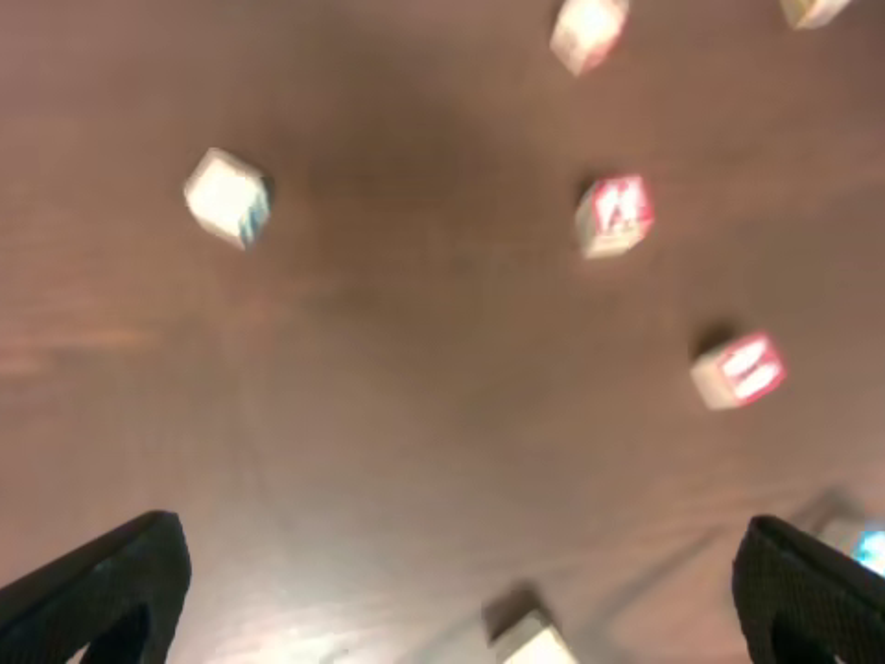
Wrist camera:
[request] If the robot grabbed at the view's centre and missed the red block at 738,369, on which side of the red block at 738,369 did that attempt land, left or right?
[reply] left
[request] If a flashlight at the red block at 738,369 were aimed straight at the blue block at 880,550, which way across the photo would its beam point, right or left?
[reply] right
